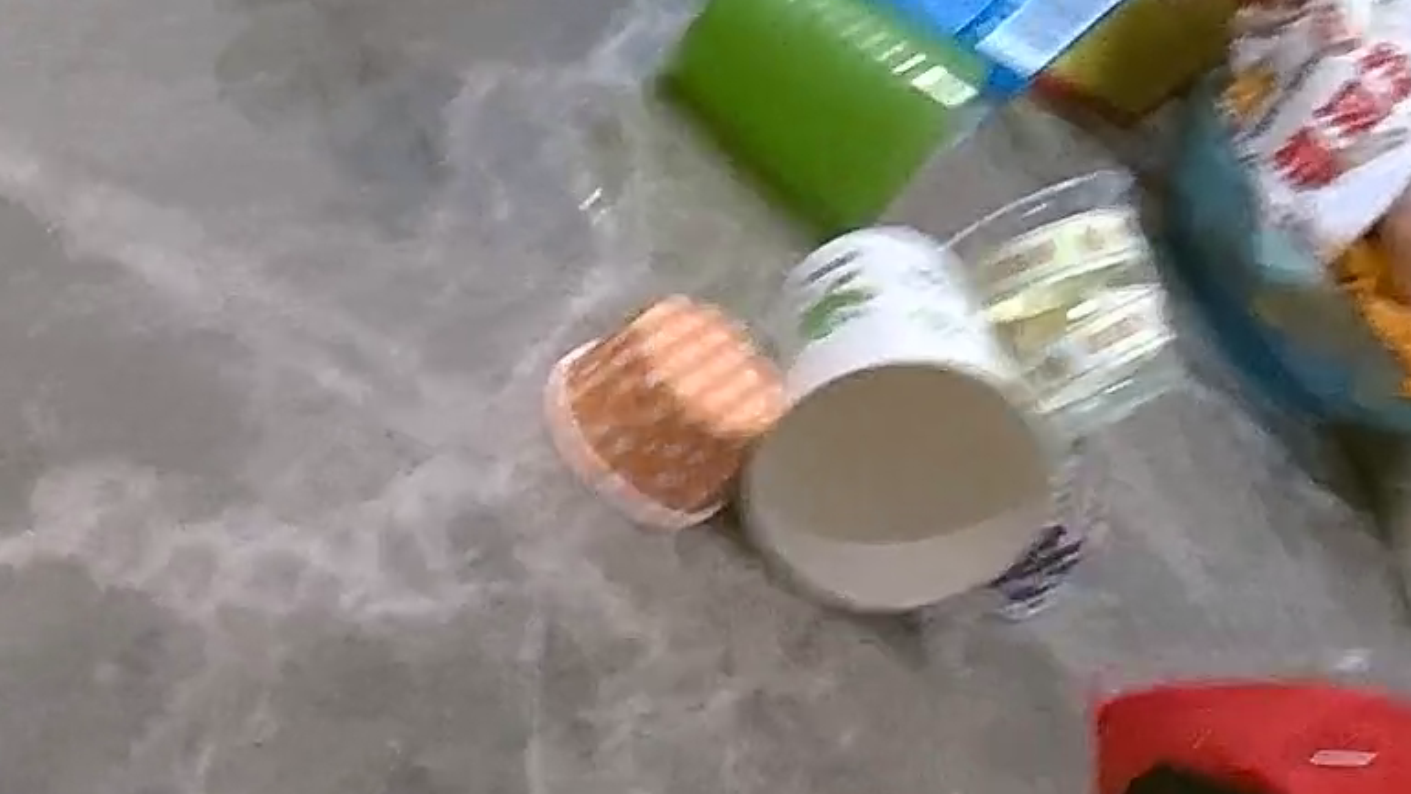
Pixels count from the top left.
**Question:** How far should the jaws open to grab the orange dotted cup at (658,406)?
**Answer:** around 4.7 centimetres

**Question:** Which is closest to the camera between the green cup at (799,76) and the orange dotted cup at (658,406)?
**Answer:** the orange dotted cup

